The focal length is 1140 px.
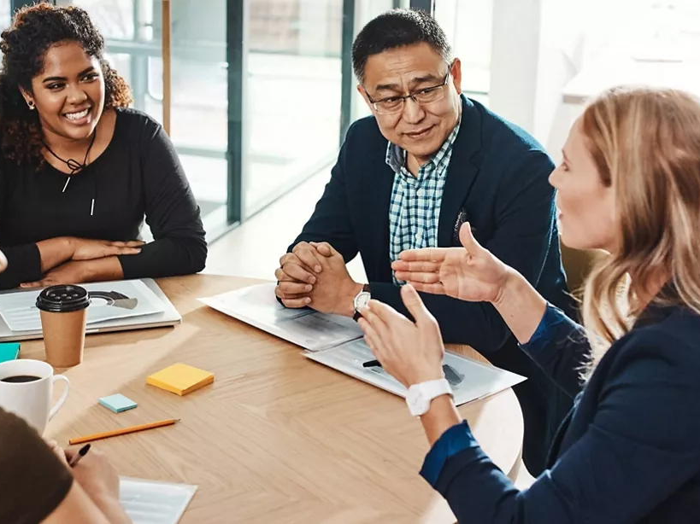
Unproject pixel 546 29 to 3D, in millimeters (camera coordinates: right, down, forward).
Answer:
(602, -716, 3569)

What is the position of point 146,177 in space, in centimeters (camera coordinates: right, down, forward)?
(-49, -20, 271)

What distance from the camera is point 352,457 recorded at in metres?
1.61

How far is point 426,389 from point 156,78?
353 cm

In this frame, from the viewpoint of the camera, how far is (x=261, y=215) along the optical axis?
222 inches

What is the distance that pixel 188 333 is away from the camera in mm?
2092

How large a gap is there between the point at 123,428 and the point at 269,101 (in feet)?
13.1

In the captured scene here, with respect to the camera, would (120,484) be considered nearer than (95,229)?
Yes

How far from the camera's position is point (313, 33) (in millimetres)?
5614

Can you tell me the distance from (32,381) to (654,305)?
0.84m

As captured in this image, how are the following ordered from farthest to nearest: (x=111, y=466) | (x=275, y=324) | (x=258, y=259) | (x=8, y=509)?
(x=258, y=259) > (x=275, y=324) > (x=111, y=466) > (x=8, y=509)

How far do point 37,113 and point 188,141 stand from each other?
7.99ft

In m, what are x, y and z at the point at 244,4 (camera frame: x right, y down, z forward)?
(-0.46, -1.13, 5.00)

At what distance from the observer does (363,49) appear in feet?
8.14

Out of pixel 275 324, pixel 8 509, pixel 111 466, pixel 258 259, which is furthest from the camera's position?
pixel 258 259

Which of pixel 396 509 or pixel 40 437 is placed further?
pixel 396 509

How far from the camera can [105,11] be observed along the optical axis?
14.8ft

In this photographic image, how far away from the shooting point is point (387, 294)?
2250 mm

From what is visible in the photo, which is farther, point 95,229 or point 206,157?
point 206,157

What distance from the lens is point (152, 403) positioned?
1.77 m

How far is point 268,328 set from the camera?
2108 mm

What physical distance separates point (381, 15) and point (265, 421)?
1095 mm

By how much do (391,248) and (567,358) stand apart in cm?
77
